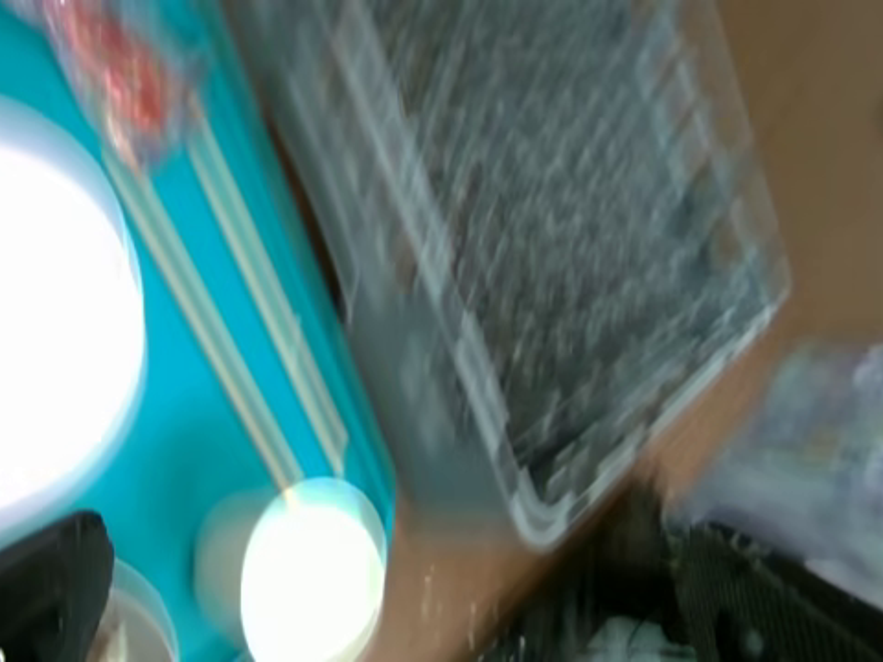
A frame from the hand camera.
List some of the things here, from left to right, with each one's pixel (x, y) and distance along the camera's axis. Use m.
- clear plastic bag: [122, 61], 0.313 m
- white cup: [297, 574], 0.258 m
- gray plastic basket: [547, 227], 0.529 m

